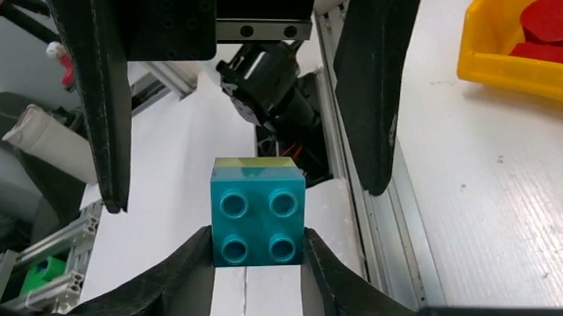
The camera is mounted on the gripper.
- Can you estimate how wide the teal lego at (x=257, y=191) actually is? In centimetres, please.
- Measured across, the teal lego at (x=257, y=191) comes to 3.0 cm.
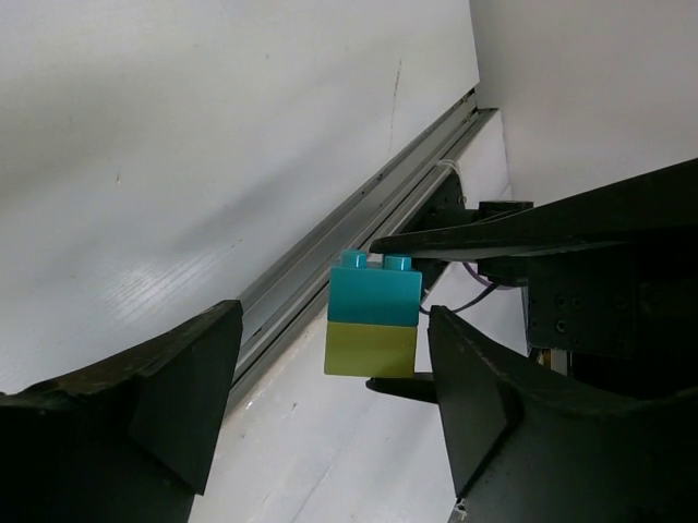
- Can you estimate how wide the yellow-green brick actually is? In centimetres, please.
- Measured across, the yellow-green brick comes to 1.8 cm.
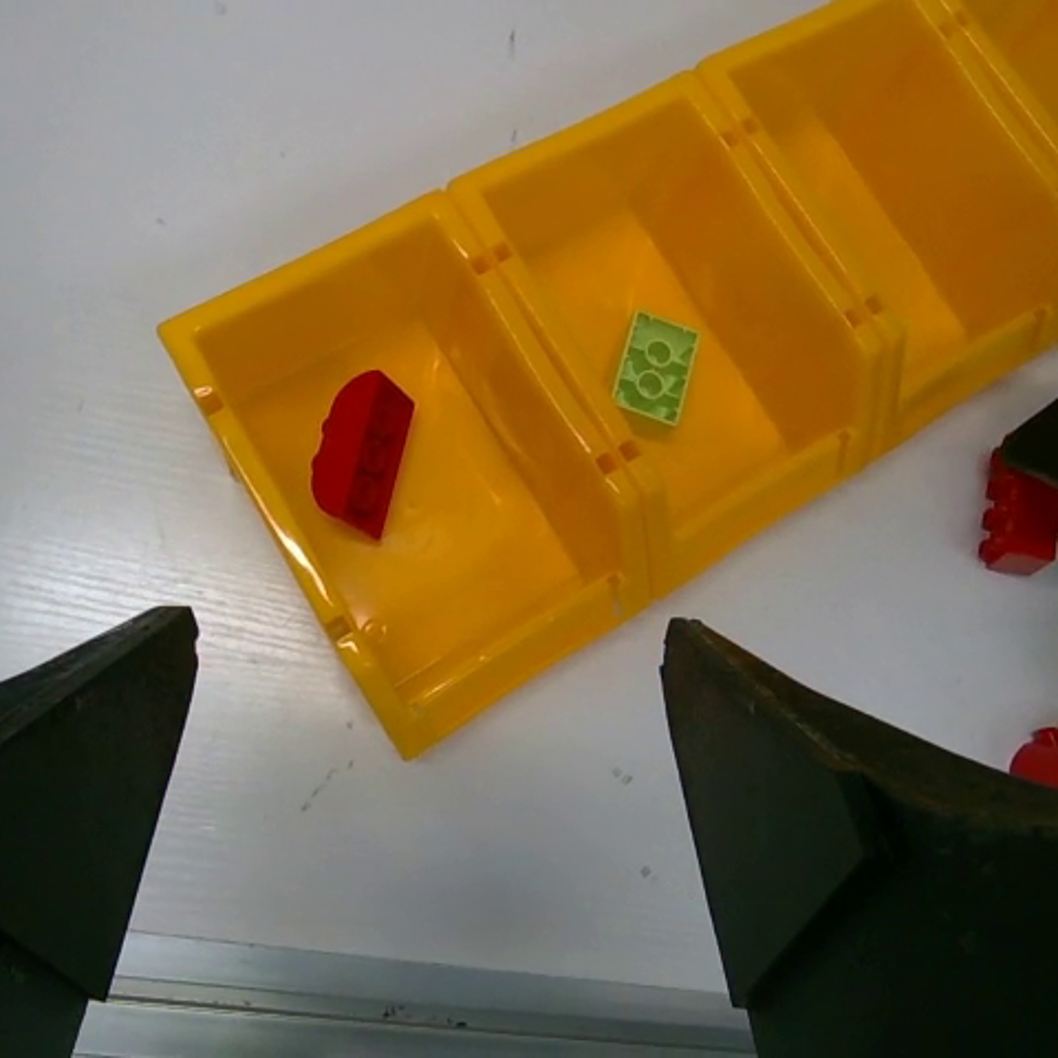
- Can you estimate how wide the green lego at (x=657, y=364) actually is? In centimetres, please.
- Measured across, the green lego at (x=657, y=364) comes to 3.2 cm.
